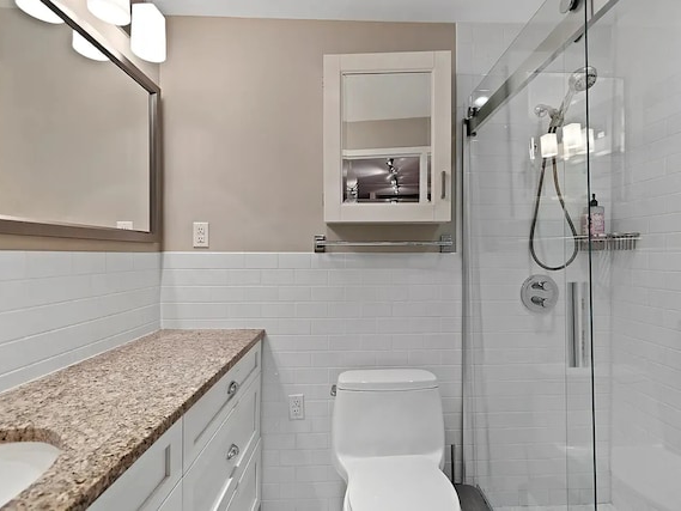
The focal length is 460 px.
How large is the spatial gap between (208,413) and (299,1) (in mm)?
1746

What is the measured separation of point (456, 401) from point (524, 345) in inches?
25.3

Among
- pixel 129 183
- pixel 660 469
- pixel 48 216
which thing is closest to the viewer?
pixel 660 469

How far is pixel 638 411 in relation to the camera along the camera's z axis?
1.17 m

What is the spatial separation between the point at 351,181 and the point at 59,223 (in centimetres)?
107

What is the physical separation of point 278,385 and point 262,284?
479mm

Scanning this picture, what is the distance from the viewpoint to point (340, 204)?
194cm

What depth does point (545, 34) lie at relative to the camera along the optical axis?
1429mm

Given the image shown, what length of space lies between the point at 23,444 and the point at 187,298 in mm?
1232

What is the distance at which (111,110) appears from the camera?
1723mm

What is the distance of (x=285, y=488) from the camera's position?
2.13 meters

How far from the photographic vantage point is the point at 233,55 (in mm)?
2151

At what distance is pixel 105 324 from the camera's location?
1662mm

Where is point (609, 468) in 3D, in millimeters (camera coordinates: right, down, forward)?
(735, 581, 1220)

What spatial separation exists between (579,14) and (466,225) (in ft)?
3.45

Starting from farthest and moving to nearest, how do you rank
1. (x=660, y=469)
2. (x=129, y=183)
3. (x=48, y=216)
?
(x=129, y=183) → (x=48, y=216) → (x=660, y=469)

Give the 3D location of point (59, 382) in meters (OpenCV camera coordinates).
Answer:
(-0.78, 0.35, 1.29)

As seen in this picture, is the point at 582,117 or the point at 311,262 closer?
the point at 582,117

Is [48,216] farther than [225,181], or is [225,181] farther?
[225,181]

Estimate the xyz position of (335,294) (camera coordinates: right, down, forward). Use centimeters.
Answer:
(-2, 19, 214)

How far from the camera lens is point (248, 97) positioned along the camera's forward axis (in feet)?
7.04

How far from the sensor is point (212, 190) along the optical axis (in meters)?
2.15
